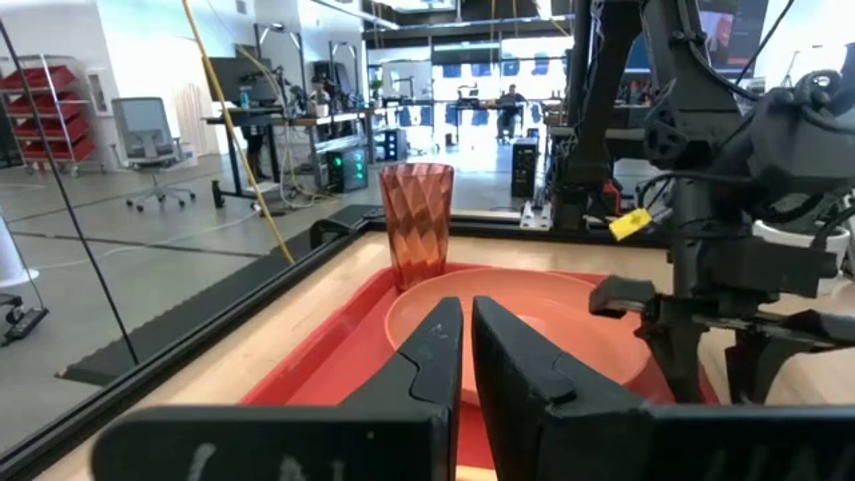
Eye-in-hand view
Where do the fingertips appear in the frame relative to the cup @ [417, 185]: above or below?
below
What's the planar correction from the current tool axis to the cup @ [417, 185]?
1 inch left, 2 inches down
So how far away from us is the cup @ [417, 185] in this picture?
~19 inches
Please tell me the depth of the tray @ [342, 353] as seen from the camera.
~17 inches
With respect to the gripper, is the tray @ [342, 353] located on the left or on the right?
left
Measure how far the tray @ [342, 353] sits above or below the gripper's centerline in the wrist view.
7 inches down
